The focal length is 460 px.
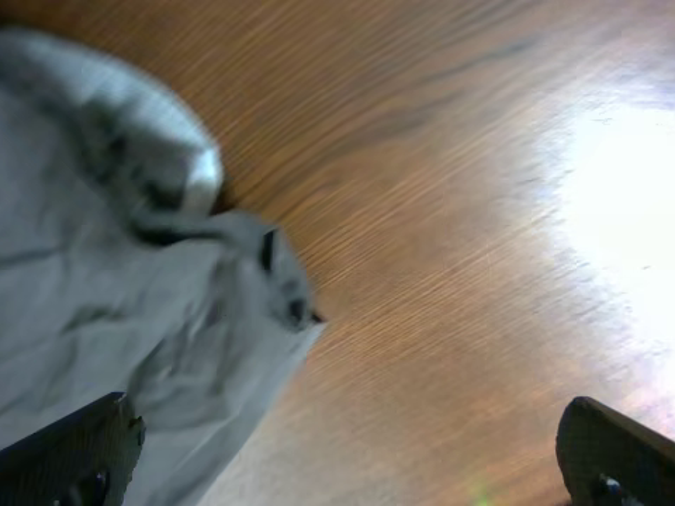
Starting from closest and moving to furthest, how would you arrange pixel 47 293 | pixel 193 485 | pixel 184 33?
1. pixel 184 33
2. pixel 47 293
3. pixel 193 485

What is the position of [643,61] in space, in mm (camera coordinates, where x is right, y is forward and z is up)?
(129, 187, 81)

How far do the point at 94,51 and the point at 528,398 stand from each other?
11.33 inches

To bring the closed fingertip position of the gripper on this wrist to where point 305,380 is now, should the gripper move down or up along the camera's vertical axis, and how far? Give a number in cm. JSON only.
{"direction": "down", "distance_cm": 3.8}

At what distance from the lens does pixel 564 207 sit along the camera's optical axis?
0.217 m

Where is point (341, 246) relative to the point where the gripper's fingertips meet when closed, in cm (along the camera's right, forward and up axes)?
(0.0, 12.7, 3.8)

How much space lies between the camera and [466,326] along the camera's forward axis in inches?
9.78

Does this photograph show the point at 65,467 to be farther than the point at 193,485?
No

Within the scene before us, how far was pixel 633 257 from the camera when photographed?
23.3cm

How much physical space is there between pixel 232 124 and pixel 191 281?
0.259ft

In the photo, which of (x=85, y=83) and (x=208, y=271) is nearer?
(x=85, y=83)

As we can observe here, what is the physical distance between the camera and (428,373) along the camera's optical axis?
263 millimetres

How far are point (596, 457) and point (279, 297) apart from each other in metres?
0.163

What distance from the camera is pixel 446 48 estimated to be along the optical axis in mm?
182

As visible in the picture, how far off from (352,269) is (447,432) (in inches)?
5.39

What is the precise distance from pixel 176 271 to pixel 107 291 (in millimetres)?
36

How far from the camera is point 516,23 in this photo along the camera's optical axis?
0.178 meters

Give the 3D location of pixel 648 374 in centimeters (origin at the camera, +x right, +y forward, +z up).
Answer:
(19.1, 27.3, -7.4)

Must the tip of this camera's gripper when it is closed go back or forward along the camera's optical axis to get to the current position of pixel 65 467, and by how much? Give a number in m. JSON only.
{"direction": "back", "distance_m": 0.022}

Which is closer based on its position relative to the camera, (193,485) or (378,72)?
(378,72)

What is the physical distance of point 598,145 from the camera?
0.666 feet

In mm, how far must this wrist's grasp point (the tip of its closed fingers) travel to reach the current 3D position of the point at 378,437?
210

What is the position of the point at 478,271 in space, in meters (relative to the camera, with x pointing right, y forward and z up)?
(0.072, 0.232, -0.010)

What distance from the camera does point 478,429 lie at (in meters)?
0.288

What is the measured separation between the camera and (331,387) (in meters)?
0.265

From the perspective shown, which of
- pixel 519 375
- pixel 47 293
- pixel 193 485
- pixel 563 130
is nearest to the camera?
pixel 563 130
